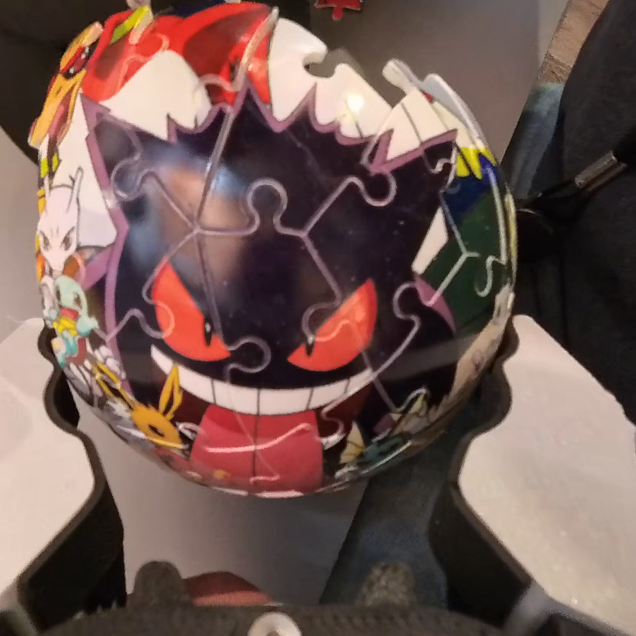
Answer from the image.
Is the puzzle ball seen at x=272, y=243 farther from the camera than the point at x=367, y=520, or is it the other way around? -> the point at x=367, y=520
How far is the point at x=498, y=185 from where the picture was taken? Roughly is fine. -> 94 mm
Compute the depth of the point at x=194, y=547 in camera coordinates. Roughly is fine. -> 169 mm
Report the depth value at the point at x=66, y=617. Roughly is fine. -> 61 mm
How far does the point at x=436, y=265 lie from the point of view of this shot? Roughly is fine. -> 80 mm
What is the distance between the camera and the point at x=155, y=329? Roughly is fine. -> 73 mm
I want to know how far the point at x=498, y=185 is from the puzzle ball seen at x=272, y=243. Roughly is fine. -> 52 mm
